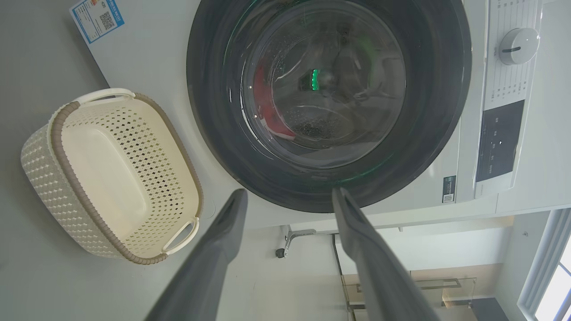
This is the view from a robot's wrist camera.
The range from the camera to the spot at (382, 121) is 0.383 meters.
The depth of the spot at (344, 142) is 0.424 meters.
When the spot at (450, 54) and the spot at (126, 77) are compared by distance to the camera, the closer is the spot at (450, 54).
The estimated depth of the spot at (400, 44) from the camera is 0.321 meters.
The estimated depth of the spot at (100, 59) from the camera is 0.384 meters.
